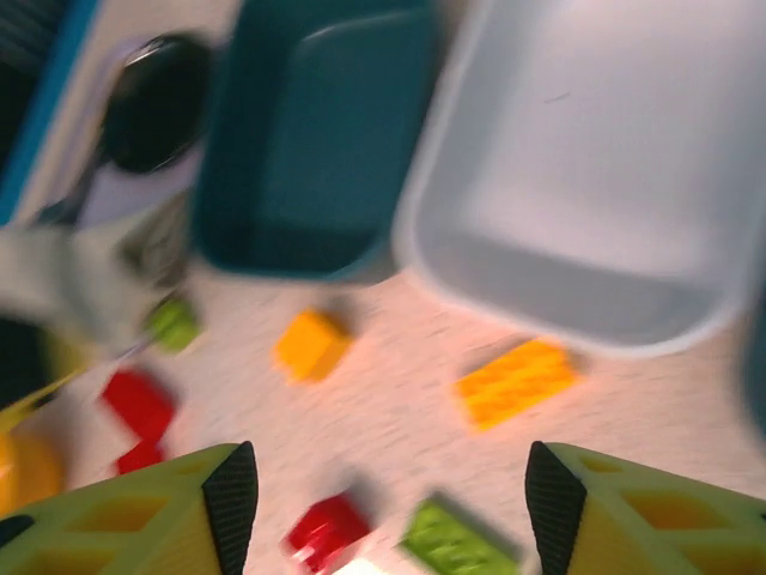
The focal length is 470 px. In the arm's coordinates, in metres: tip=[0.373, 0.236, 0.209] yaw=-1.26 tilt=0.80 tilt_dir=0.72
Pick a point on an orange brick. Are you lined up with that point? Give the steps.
Orange brick: pixel (515, 380)
Going straight down, the gripper lands at: (522, 431)
Gap right in the picture ≈ 0.001 m
Gap up in the picture ≈ 0.029 m
Picture right, in the arm's axes = (cos(yaw), sin(yaw)) = (cos(-1.26), sin(-1.26)) = (0.306, -0.952)
Picture up, in the arm's axes = (-sin(yaw), cos(yaw)) = (0.952, 0.306)
Move = gap right × picture right + gap up × picture up = 0.001 × (0.306, -0.952) + 0.029 × (0.952, 0.306) = (0.028, 0.008) m
Target = tip + move = (0.373, 0.236) + (0.028, 0.008) = (0.401, 0.244) m
Distance to move = √(0.028² + 0.008²) = 0.029 m
Lined up (within 0.02 m)? 0.029 ≥ 0.02, so no
